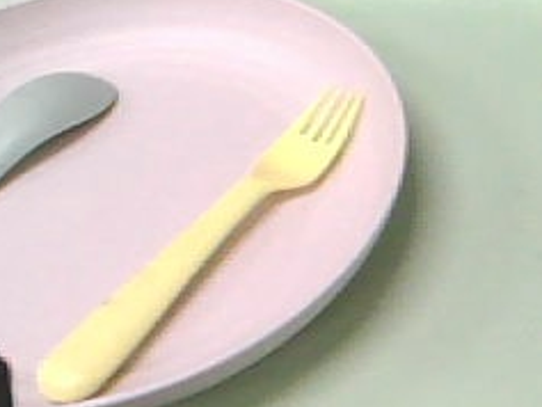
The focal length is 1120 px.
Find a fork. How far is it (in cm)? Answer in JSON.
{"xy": [305, 149], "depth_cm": 42.4}
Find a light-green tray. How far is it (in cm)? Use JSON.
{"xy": [463, 376], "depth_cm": 34.6}
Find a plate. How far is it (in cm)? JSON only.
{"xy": [213, 62], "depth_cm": 47.3}
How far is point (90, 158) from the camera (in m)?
0.436
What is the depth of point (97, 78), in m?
0.465
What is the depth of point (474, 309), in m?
0.366
